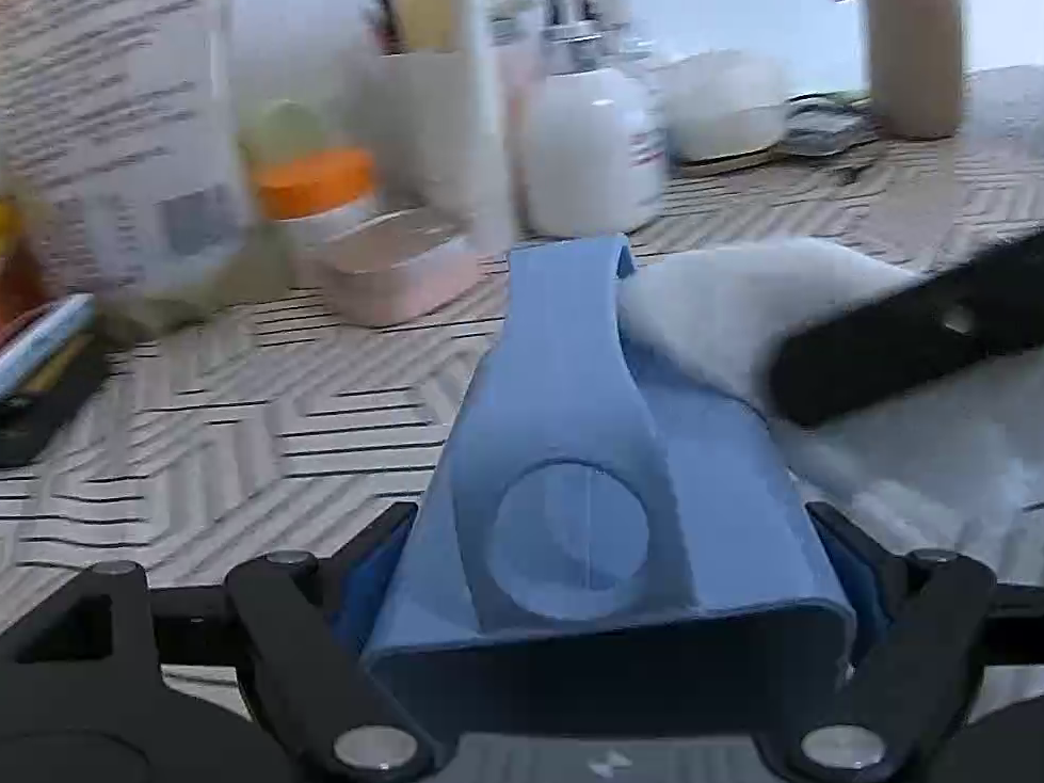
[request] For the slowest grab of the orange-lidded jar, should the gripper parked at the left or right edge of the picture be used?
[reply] right
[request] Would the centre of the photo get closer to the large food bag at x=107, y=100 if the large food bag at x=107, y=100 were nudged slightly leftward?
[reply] no
